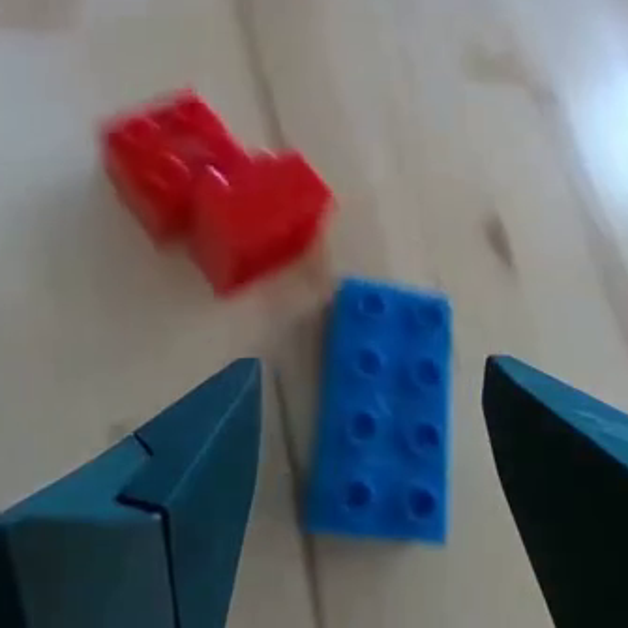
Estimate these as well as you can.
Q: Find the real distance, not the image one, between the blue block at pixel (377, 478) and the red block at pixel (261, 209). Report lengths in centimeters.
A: 7.2
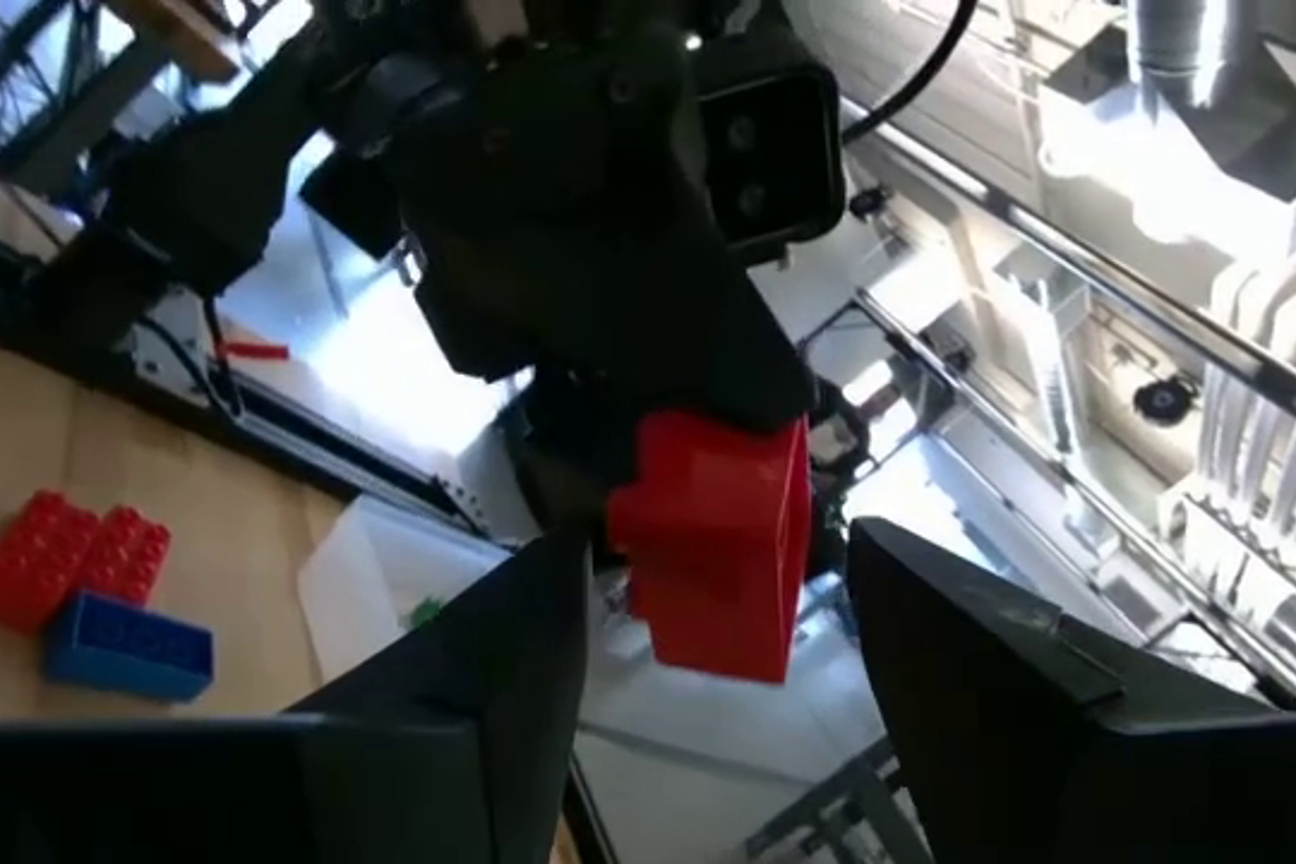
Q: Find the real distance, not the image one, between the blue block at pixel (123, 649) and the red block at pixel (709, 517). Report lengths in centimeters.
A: 35.0
